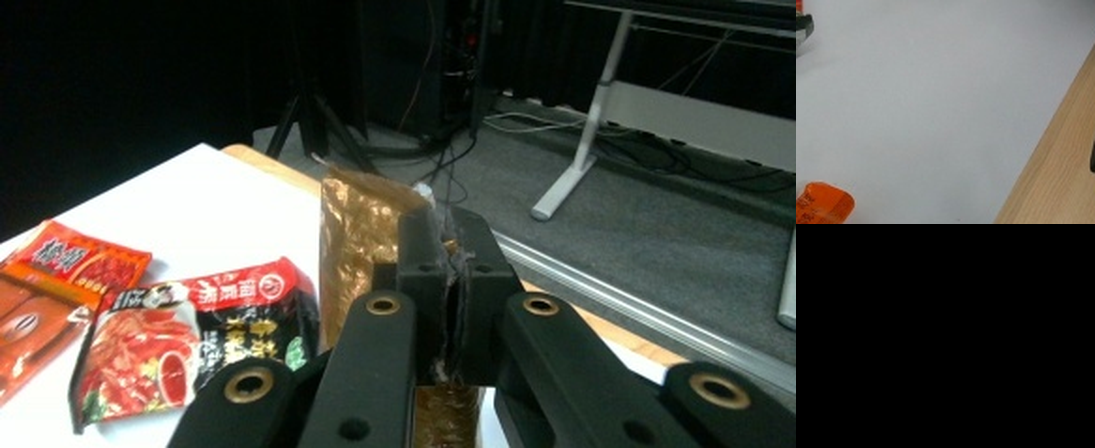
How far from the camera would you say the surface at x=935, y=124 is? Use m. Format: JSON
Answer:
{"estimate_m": 0.223}
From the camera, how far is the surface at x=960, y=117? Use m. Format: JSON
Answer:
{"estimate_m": 0.233}
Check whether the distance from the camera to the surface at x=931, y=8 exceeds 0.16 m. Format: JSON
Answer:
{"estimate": true}
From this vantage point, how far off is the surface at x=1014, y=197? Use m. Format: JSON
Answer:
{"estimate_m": 0.226}
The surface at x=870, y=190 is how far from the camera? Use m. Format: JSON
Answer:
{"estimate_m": 0.177}
